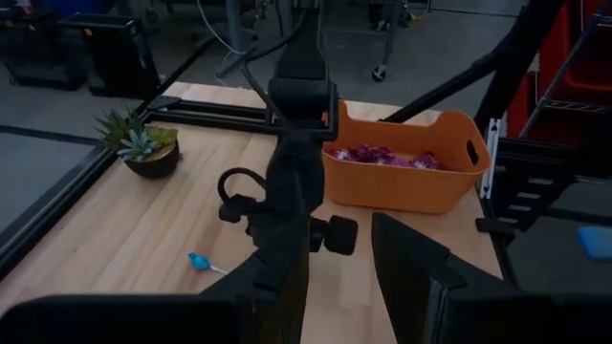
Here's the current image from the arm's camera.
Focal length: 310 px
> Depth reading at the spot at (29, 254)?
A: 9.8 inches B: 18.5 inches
B
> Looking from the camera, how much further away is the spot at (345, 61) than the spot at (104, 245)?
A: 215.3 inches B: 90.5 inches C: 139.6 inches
B
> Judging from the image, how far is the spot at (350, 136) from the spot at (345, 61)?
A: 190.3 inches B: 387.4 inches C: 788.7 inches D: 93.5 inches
D
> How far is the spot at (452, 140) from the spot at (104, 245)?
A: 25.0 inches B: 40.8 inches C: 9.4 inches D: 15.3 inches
A
